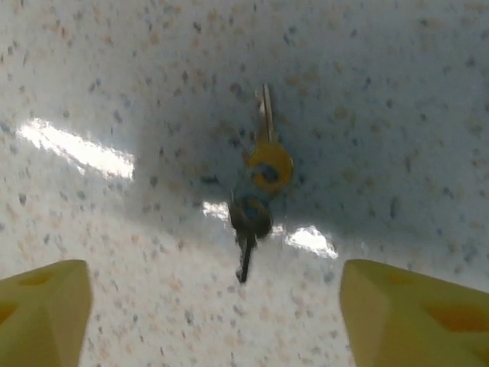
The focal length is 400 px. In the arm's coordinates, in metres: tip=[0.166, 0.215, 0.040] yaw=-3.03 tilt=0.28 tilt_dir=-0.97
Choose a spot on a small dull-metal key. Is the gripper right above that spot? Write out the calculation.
Small dull-metal key: pixel (266, 151)
Spot straight below the gripper: (227, 224)
Gap right in the picture ~ 0.012 m
Gap up in the picture ~ 0.025 m
Picture right, in the arm's axes = (cos(yaw), sin(yaw)) = (cos(-3.03), sin(-3.03)) = (-0.994, -0.111)
Picture up, in the arm's axes = (-sin(yaw), cos(yaw)) = (0.111, -0.994)
Move = gap right * picture right + gap up * picture up = 0.012 * (-0.994, -0.111) + 0.025 * (0.111, -0.994) = (-0.009, -0.026) m
Target = tip + move = (0.166, 0.215) + (-0.009, -0.026) = (0.157, 0.189) m
Distance to move = sqrt((-0.009)**2 + (-0.026)**2) = 0.028 m
Lined up (within 0.02 m)? 0.028 >= 0.02, so no
